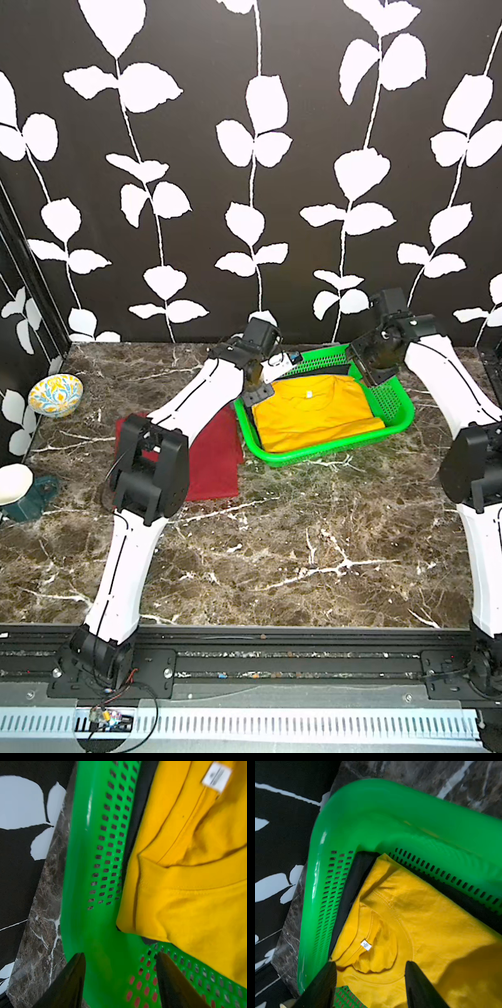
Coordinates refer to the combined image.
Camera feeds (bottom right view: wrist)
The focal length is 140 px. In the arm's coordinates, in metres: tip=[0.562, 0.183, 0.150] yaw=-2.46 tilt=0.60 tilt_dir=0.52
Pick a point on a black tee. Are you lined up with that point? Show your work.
Black tee: pixel (354, 882)
Going straight down, the gripper lands at: (411, 908)
Offset right in the image ≈ -0.072 m
Offset up in the image ≈ 0.019 m
Image right, in the arm's axes = (cos(yaw), sin(yaw)) = (cos(-2.46), sin(-2.46)) = (-0.777, -0.630)
Image up, in the arm's axes = (-sin(yaw), cos(yaw)) = (0.630, -0.777)
Move = offset right × image right + offset up × image up = -0.072 × (-0.777, -0.630) + 0.019 × (0.630, -0.777) = (0.068, 0.031) m
New position = tip + move = (0.562, 0.183) + (0.068, 0.031) = (0.630, 0.214) m
Distance to move = √(0.068² + 0.031²) = 0.075 m
Lined up (within 0.02 m)? 0.075 ≥ 0.02, so no
